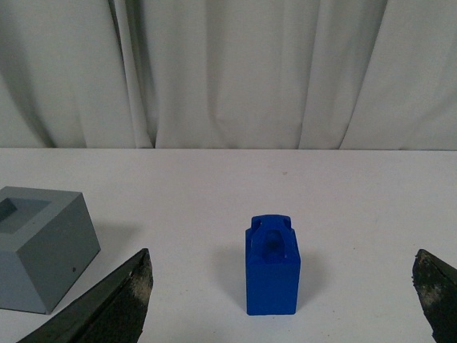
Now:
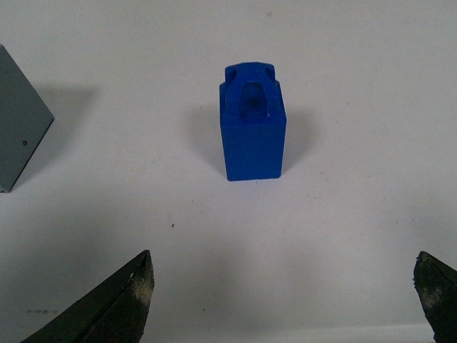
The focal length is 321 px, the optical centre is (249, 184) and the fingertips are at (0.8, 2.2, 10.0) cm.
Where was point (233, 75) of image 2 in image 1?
[258, 223]
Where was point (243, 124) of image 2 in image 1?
[264, 263]
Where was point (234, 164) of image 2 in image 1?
[254, 299]
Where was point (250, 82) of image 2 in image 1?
[271, 229]
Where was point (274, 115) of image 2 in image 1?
[290, 256]
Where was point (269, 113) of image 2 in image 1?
[286, 255]
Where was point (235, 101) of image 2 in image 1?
[259, 244]
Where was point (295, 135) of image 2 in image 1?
[308, 275]
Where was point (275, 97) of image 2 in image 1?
[291, 242]
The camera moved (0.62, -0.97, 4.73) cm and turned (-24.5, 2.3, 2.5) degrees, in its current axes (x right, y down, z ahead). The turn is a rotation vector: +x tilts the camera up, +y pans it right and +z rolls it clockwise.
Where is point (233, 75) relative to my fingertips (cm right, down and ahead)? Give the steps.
In image 1: (258, 223)
Lens distortion: small, but the parallax is too slight for a reliable depth
Estimated depth ~ 22.2 cm
Right of the camera = (x - centre x) * depth / focal length = (233 - 249) * 22.2 / 321 = -1.1 cm
Down from the camera = (y - centre y) * depth / focal length = (75 - 184) * 22.2 / 321 = -7.5 cm
From the fingertips = (right, down, depth) - fingertips = (-1.1, -7.5, 22.2) - (0.8, 2.2, 10.0) = (-1.9, -9.7, 12.2) cm
Between the fingers? no
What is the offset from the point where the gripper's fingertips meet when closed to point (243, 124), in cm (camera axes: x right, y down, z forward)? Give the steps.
In image 1: (264, 263)
Lens distortion: small
Corrected for the turn = (264, 263) rotated by (24.5, -2.3, -2.5) degrees = (251, 123)
Disparity in x = 251 - 243 = 8 px, too small to triangulate
Estimated depth ~ 21.7 cm
Right of the camera = (x - centre x) * depth / focal length = (243 - 249) * 21.7 / 321 = -0.4 cm
Down from the camera = (y - centre y) * depth / focal length = (124 - 184) * 21.7 / 321 = -4.1 cm
From the fingertips = (right, down, depth) - fingertips = (-0.4, -4.1, 21.7) - (0.8, 2.2, 10.0) = (-1.2, -6.3, 11.7) cm
Between the fingers? no
